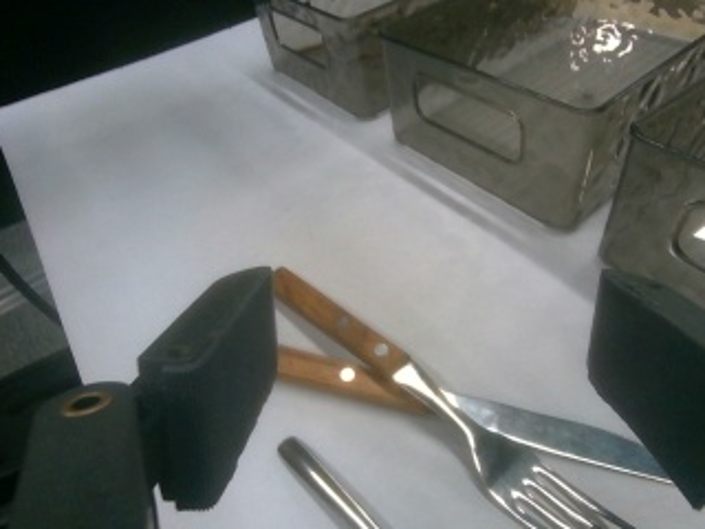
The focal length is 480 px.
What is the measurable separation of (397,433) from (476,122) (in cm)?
18.5

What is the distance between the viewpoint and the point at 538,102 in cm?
21.8

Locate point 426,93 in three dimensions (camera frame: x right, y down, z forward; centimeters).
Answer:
(4.5, -10.3, 28.7)

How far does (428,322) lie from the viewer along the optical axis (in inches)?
9.28

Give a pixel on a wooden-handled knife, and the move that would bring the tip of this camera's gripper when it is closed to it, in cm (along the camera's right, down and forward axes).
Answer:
[322, 371], offset (-3.0, 4.1, 10.2)

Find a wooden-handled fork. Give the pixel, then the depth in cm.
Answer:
[355, 331], 21.7 cm

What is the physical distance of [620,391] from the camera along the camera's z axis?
8.7cm

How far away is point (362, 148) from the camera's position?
1.142 feet

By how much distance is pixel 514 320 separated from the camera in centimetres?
22.7

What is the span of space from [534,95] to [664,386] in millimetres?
179

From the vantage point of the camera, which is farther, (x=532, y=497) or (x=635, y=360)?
(x=532, y=497)

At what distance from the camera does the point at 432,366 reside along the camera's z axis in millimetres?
219

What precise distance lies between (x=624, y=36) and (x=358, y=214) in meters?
0.31

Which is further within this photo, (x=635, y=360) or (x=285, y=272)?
(x=285, y=272)

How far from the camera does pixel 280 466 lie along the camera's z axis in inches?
7.87

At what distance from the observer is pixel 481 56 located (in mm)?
367

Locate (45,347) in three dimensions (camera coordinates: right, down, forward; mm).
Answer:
(-735, 199, 1204)

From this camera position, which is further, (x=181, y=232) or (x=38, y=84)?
(x=38, y=84)

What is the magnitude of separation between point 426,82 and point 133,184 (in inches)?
8.82

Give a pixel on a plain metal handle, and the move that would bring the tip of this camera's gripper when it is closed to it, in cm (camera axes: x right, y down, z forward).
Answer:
(322,474), offset (-2.9, 7.8, 8.3)
